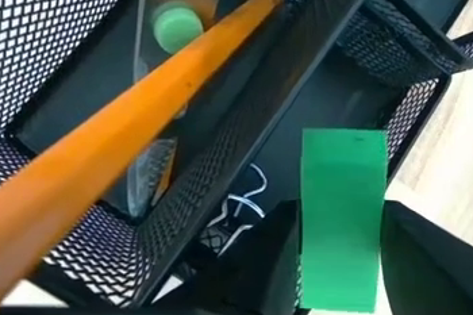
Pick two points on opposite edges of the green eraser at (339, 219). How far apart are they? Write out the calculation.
Physical span: about 1.8 cm
Endpoints: (303, 218), (380, 222)
Span in the image = sqrt((380 - 303)^2 + (222 - 218)^2) = 77 px
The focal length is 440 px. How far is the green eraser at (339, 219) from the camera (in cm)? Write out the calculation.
Distance = focal length * physical span / span in the image = 440 * 1.8 / 77 = 10.3 cm
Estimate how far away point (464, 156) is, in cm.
20.2
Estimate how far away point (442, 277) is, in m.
0.072
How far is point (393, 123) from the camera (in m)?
0.184
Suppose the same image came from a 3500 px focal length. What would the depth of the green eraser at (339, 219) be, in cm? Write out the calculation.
Distance = focal length * physical span / span in the image = 3500 * 1.8 / 77 = 81.8 cm
